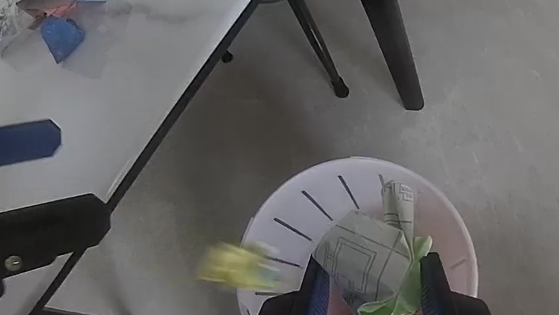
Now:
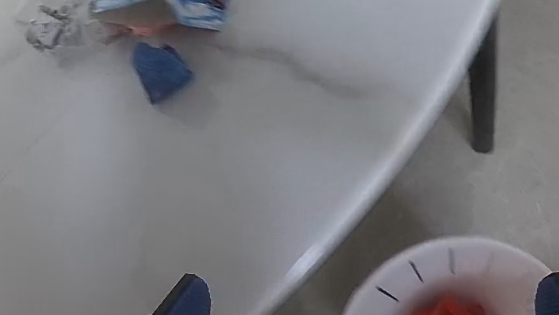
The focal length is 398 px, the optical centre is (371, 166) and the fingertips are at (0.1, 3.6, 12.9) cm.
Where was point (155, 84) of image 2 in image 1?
[58, 46]
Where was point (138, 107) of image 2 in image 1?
[52, 71]
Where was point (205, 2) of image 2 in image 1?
out of view
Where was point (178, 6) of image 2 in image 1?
out of view
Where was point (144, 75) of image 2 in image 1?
[49, 40]
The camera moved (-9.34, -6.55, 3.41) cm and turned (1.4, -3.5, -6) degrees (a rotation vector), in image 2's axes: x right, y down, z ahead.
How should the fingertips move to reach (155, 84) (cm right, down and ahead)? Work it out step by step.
Match in image 1: (58, 46)
Lens distortion: too large to triangulate
Depth by eye ≈ 22.1 cm
Right of the camera ≈ -13.6 cm
Down from the camera ≈ -5.2 cm
Offset = (right, down, depth) − fingertips = (-13.6, -5.2, 22.1) − (0.1, 3.6, 12.9) = (-13.7, -8.8, 9.2) cm
Would closing now pinch that exact spot? no
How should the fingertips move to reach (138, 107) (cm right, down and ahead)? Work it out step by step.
Match in image 1: (52, 71)
Lens distortion: too large to triangulate
Depth by eye ≈ 24.7 cm
Right of the camera ≈ -16.6 cm
Down from the camera ≈ -4.2 cm
Offset = (right, down, depth) − fingertips = (-16.6, -4.2, 24.7) − (0.1, 3.6, 12.9) = (-16.7, -7.8, 11.8) cm
Would closing now pinch that exact spot? no
